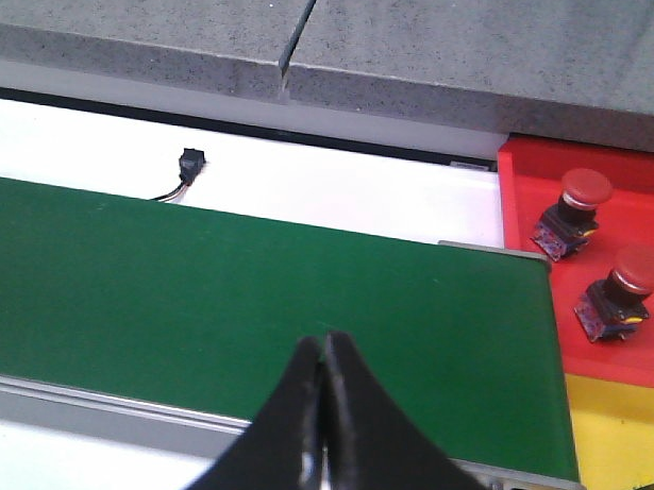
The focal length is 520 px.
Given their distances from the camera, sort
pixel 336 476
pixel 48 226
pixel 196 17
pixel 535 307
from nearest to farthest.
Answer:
pixel 336 476, pixel 535 307, pixel 48 226, pixel 196 17

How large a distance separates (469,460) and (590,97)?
0.34 metres

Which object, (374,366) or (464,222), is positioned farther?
(464,222)

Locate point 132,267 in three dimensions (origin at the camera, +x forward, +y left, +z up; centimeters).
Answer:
(34.5, 12.8, -1.5)

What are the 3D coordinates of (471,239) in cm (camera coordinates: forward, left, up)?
(47.1, -12.9, 0.5)

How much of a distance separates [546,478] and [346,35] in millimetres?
412

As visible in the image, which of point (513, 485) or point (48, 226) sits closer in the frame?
point (513, 485)

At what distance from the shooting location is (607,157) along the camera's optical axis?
0.49 m

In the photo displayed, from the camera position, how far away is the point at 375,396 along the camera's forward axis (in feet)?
0.29

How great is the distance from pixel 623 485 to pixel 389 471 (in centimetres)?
34.8

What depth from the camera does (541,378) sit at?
31.0 centimetres

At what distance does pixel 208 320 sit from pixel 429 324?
136mm

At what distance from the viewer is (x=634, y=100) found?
458mm

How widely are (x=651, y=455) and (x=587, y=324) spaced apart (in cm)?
9.5

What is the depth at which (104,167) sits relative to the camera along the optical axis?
0.51m

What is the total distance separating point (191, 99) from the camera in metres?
0.54

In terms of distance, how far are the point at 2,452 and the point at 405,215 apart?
1.165ft

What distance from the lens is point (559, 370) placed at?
12.44 inches

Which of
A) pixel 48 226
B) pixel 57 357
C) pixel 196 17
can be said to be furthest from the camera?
pixel 196 17

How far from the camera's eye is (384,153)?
1.790 feet

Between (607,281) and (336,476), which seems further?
(607,281)

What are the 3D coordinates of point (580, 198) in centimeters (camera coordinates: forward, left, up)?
(40.5, -19.3, 3.6)

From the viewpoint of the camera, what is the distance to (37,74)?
54.4cm
